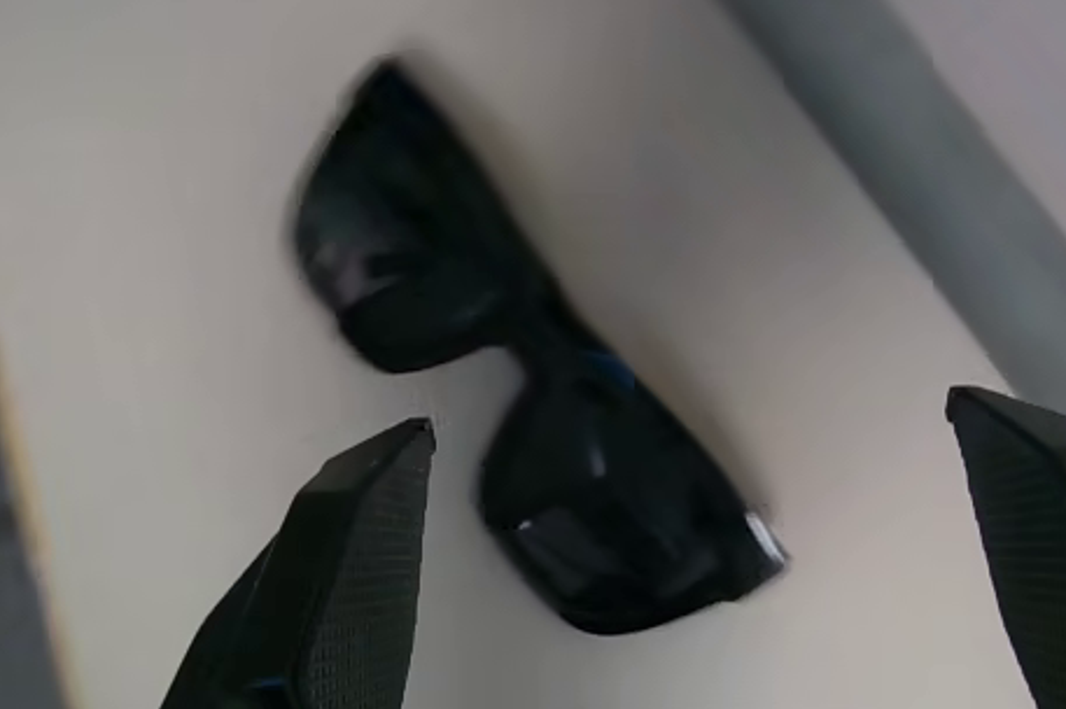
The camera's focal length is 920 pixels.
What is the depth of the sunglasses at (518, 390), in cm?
21.0
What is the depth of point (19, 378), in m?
0.21
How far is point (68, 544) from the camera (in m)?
0.21
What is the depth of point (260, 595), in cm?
8.7
